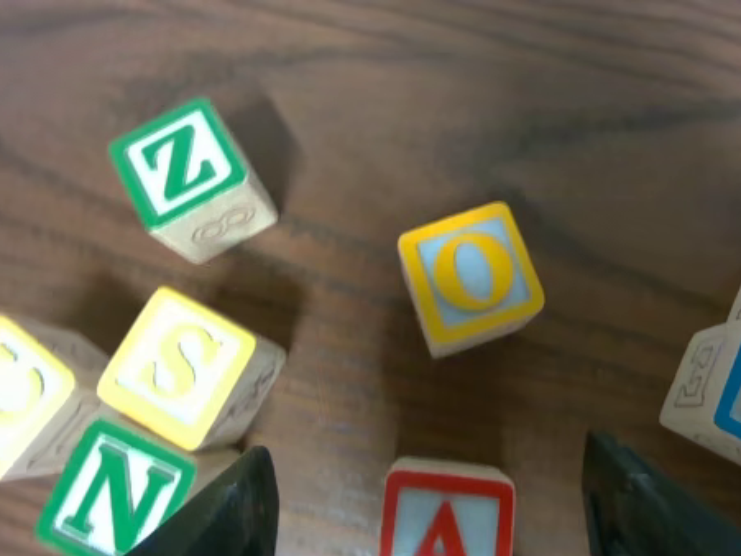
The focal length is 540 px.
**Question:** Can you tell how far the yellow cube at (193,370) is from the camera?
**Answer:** 12.7 centimeters

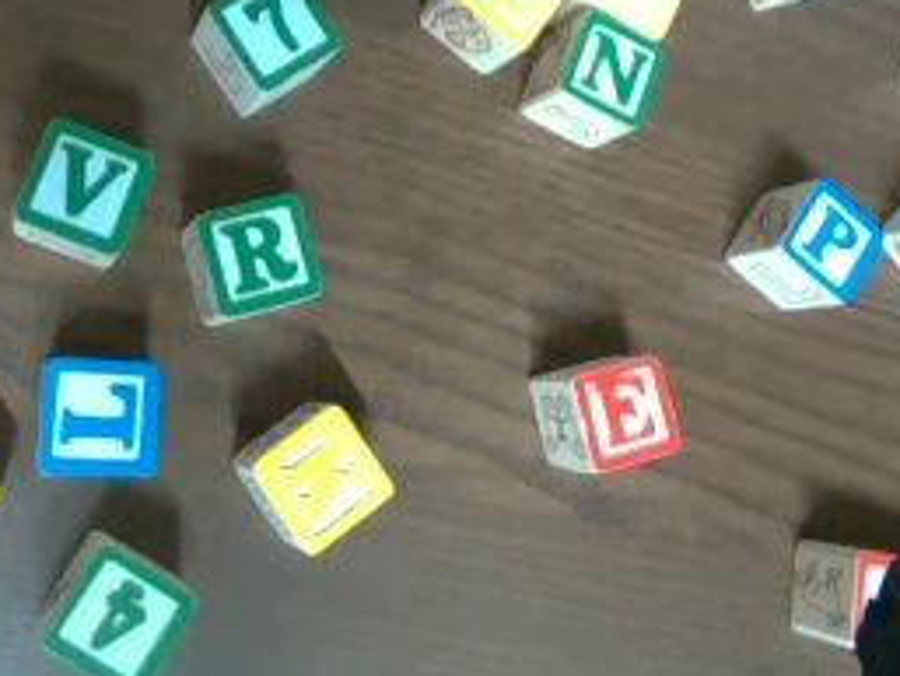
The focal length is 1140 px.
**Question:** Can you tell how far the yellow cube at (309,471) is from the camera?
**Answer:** 30.7 centimeters

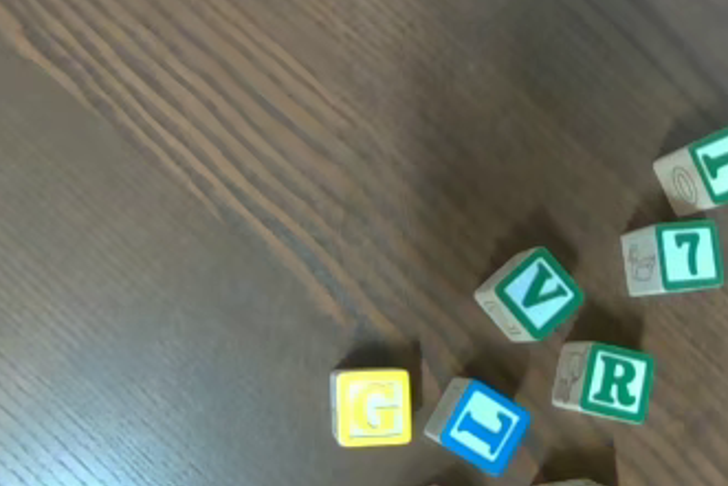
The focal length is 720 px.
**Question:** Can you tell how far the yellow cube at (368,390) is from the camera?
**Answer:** 29.3 centimeters

